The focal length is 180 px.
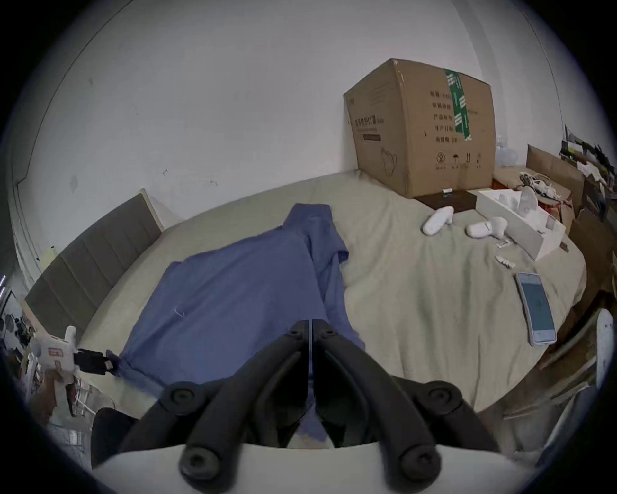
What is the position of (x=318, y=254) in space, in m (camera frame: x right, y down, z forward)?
(0.022, 0.015, 0.398)

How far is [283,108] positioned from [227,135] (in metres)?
0.37

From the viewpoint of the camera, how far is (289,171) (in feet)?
3.48

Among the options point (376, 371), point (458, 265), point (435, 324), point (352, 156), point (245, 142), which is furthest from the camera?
point (352, 156)

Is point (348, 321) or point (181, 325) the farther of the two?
point (181, 325)

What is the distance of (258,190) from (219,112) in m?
0.57

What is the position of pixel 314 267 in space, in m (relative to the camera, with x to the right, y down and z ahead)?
(0.013, 0.041, 0.369)

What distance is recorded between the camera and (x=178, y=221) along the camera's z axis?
114.0 centimetres

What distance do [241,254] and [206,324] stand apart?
0.22m

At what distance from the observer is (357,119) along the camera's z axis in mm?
792

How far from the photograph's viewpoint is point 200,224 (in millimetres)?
891

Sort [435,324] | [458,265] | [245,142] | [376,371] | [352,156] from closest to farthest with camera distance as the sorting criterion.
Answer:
[376,371] → [435,324] → [458,265] → [245,142] → [352,156]

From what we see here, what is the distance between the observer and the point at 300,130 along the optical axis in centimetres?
93.1

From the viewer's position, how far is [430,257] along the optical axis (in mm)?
327

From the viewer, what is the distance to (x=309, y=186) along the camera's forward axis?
0.92m

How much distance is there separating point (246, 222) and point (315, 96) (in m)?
0.83

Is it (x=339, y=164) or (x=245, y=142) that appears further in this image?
(x=339, y=164)

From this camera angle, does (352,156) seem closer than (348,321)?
No

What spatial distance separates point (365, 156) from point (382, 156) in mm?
223

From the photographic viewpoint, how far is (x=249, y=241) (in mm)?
521

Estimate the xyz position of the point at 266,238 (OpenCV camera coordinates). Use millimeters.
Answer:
(-117, -24, 504)

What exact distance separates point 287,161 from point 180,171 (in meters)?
0.74

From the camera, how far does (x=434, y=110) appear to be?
395mm
